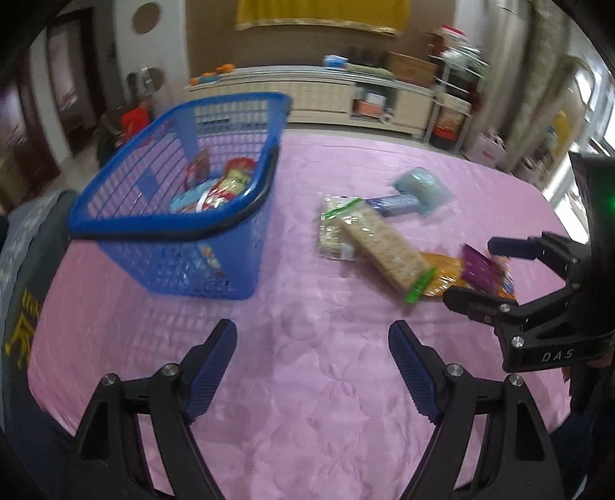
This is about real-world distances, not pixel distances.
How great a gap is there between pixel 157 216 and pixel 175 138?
0.237 meters

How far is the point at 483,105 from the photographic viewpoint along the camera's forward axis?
1065 mm

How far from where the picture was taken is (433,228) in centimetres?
28.7

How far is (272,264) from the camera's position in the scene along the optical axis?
0.236 meters

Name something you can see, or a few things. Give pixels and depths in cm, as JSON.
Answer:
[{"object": "pale blue pack", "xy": [419, 189], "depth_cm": 29.5}, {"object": "blue basket", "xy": [115, 185], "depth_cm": 16.4}, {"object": "purple pack", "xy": [479, 269], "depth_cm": 23.1}, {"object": "long cracker pack", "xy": [384, 250], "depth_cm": 23.0}, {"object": "pink tablecloth", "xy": [308, 423], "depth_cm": 14.8}]

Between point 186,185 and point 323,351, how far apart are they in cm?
25.0

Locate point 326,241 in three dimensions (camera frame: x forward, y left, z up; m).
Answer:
(0.242, -0.016, 0.018)

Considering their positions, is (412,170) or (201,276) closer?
(201,276)

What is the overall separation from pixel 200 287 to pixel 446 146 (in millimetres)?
1841

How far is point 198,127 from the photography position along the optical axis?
274 millimetres

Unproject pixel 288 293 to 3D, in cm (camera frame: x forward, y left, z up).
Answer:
(21.8, 2.1, -3.2)

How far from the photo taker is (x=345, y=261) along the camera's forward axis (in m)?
0.244

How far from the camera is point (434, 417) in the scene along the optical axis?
0.186ft

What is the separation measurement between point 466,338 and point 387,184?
0.811 feet

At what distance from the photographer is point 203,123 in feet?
0.887

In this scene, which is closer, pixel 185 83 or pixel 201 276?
pixel 201 276

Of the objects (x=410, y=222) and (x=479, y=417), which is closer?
(x=479, y=417)

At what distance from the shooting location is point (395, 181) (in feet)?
1.066
